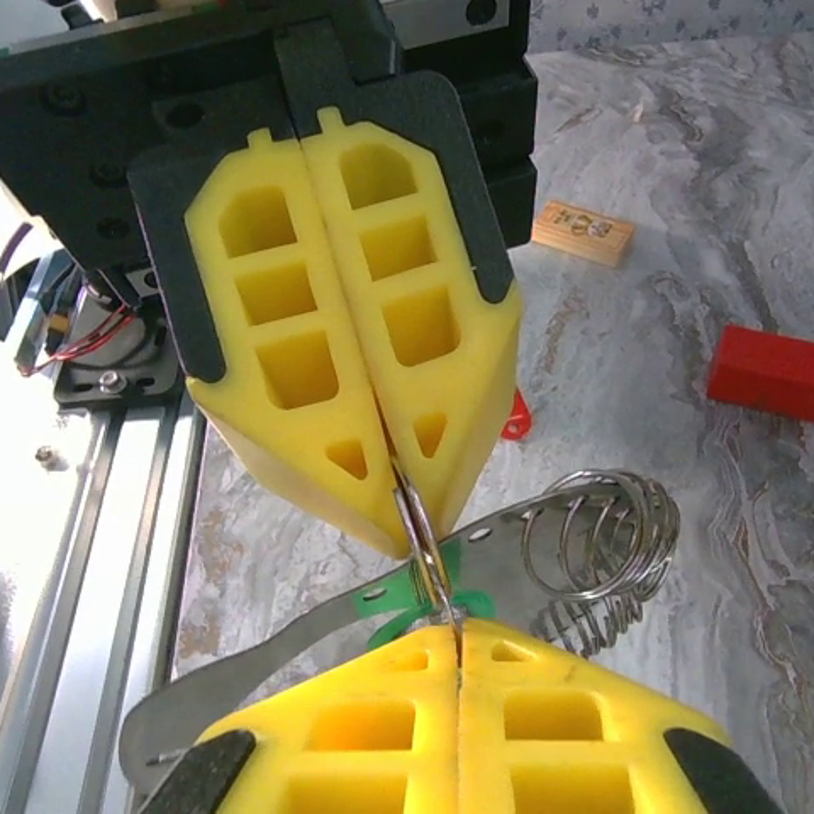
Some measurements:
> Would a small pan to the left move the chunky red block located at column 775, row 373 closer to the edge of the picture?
yes
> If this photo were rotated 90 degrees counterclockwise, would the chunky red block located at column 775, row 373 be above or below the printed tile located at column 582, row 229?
above
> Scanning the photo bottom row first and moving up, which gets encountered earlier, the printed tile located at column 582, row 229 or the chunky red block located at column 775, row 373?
the chunky red block
